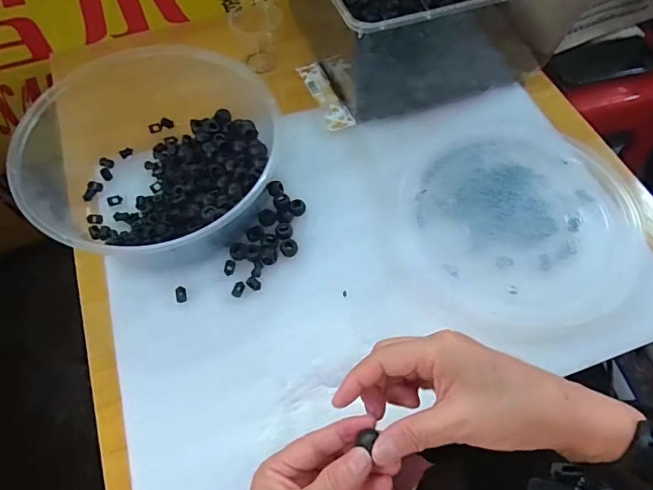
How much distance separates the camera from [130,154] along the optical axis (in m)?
0.526

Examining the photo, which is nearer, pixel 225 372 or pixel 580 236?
pixel 225 372

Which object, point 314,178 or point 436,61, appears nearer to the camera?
point 314,178

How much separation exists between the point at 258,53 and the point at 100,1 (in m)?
0.229

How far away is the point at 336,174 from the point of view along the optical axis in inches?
19.82

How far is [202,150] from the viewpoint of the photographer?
1.620ft

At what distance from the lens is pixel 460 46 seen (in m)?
0.565

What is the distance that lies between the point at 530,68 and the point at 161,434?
0.610 m

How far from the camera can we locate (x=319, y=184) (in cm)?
49.7

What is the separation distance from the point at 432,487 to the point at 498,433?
583mm

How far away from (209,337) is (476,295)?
262 mm

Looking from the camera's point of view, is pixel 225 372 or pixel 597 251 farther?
pixel 597 251

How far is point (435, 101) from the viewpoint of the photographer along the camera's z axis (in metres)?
0.553

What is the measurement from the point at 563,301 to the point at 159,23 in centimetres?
64.6

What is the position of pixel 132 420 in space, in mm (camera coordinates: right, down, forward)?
(-169, 153, 388)

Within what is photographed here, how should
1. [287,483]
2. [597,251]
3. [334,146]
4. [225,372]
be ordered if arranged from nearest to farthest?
1. [287,483]
2. [225,372]
3. [597,251]
4. [334,146]

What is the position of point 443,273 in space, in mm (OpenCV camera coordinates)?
(117, 29, 446)

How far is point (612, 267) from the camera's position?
448 millimetres

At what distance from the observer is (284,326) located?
0.431m

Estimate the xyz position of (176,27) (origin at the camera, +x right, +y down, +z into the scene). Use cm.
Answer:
(-22.4, -32.4, 66.6)

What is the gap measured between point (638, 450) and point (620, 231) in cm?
27.7

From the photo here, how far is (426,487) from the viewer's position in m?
0.763

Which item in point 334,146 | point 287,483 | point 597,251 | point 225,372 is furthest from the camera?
point 334,146
